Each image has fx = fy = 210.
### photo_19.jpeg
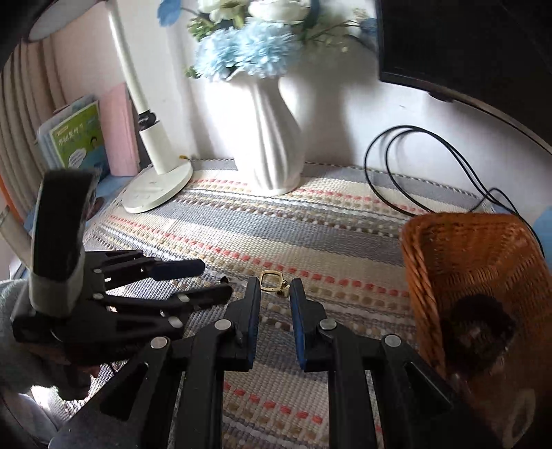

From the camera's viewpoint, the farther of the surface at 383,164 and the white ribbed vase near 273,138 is the surface at 383,164.
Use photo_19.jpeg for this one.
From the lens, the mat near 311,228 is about 23.7 centimetres away.
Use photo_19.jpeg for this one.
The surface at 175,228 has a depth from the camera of 27.4 centimetres.
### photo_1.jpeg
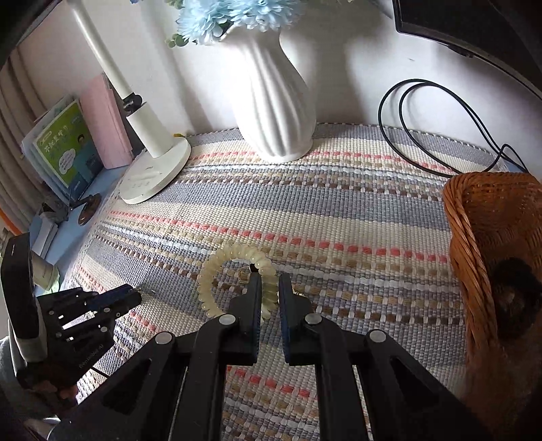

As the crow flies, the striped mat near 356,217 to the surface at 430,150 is 16.0 centimetres.
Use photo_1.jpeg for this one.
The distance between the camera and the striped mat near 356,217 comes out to 18.3 centimetres.
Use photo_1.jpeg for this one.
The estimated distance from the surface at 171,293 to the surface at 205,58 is 32.2 centimetres.
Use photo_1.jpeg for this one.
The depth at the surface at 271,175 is 24.1 centimetres.
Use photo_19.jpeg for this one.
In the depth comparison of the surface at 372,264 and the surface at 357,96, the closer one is the surface at 372,264.
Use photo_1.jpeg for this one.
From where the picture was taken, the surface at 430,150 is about 20.2 centimetres away.
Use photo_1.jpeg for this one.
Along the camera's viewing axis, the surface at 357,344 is 6.6 centimetres out.
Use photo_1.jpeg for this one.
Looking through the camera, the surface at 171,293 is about 18.8 centimetres away.
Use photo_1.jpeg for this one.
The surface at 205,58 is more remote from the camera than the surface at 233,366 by 9.0 centimetres.
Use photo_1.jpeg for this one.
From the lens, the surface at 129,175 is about 32.7 centimetres away.
